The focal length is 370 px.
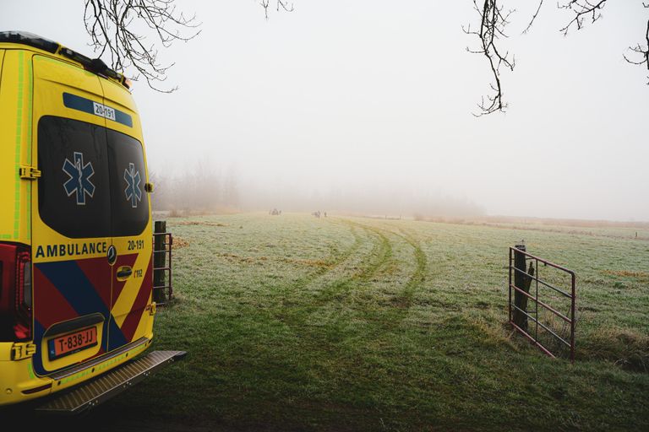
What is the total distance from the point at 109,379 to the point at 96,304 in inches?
27.3

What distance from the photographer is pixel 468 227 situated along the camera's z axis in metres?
39.8

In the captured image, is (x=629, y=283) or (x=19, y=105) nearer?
(x=19, y=105)

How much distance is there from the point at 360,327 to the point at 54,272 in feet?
17.1

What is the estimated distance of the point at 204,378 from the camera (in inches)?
175

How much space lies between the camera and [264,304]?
8469 mm

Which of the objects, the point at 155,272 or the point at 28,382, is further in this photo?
the point at 155,272

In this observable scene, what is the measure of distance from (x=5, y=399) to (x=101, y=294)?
3.23 ft

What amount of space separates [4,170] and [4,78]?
28.6 inches

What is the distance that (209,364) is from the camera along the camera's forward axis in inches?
194

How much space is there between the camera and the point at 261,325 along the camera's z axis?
682 centimetres

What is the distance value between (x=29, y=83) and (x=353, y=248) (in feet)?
57.6

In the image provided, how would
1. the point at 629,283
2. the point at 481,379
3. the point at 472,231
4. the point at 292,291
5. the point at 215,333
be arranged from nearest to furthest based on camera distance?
1. the point at 481,379
2. the point at 215,333
3. the point at 292,291
4. the point at 629,283
5. the point at 472,231

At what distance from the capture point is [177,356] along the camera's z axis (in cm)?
395

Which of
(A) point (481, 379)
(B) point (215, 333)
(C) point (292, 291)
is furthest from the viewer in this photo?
(C) point (292, 291)

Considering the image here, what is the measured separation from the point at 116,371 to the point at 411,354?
13.0 feet

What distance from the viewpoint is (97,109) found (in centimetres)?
346

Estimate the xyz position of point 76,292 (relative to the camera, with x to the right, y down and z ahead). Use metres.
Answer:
(-2.11, 0.65, 3.12)

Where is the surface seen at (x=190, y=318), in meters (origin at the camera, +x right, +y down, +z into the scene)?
(-2.58, 1.98, 7.05)

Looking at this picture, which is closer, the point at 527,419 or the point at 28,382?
the point at 28,382

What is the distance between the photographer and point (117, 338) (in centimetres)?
360

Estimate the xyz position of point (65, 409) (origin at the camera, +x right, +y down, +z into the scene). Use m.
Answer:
(-1.94, 1.45, 2.74)

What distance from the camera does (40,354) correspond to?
2.82 meters
